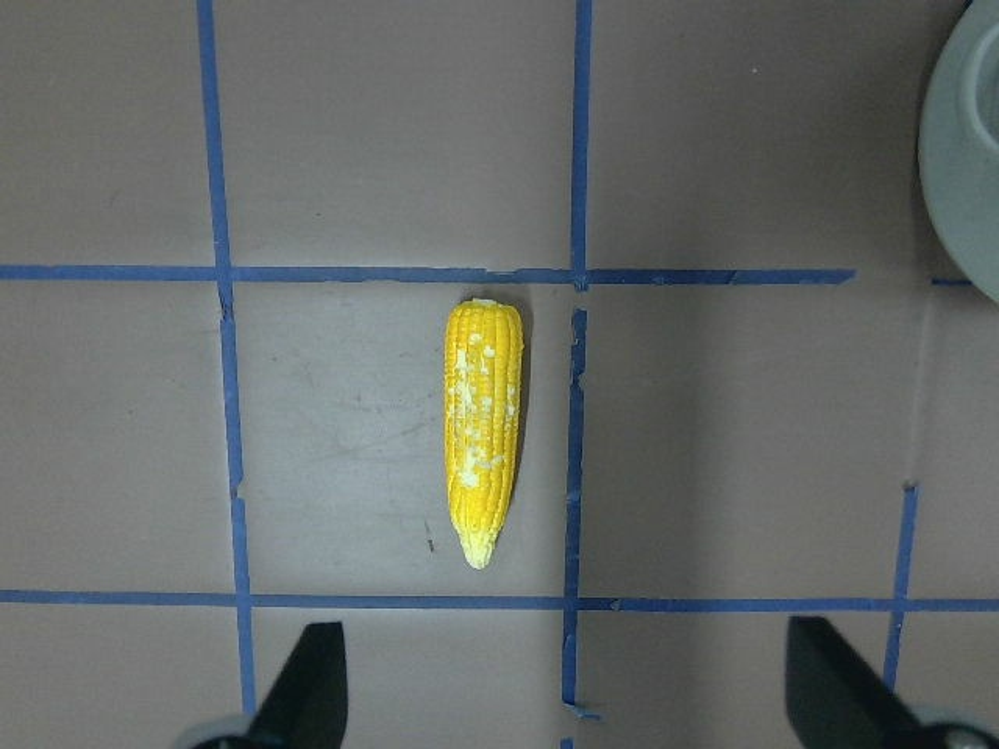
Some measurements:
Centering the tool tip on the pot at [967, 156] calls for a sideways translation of 263 millimetres right.
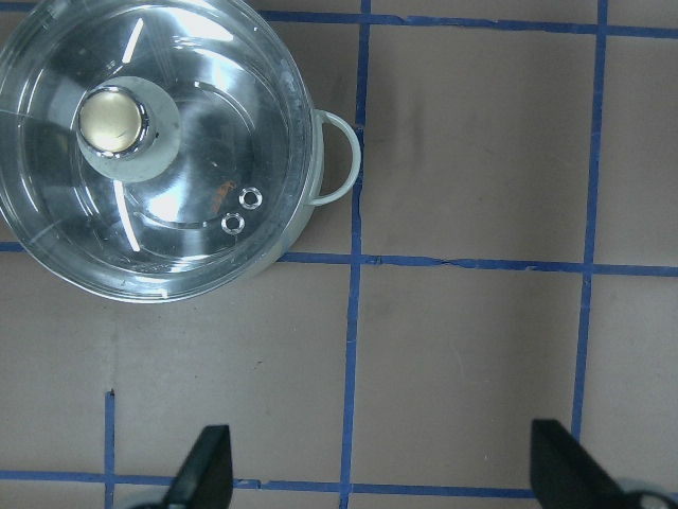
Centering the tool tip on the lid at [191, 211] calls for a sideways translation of 134 millimetres left.
